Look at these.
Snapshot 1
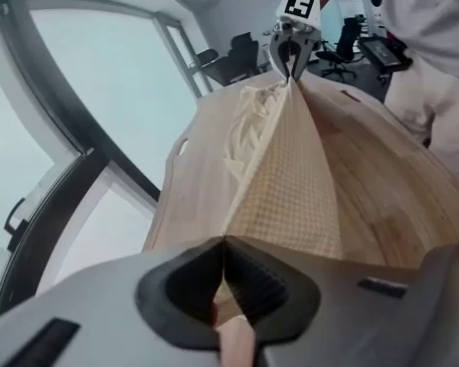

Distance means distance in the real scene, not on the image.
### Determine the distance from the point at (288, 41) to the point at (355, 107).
Approx. 30.5 cm.

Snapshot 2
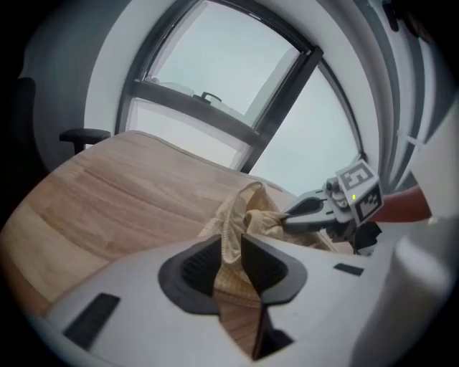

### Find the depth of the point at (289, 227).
Approx. 18.0 cm.

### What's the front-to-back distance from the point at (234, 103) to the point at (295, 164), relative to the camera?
Approx. 34.1 cm.

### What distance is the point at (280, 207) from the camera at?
Approx. 38.9 cm.

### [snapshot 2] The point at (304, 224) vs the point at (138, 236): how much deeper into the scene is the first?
Approx. 5.8 cm.

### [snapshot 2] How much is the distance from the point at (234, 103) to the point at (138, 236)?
Approx. 79.0 cm.

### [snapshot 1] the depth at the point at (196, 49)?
Approx. 199.1 cm.

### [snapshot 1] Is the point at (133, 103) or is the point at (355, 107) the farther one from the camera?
The point at (133, 103).

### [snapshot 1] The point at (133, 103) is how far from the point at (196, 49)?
Approx. 215.9 cm.

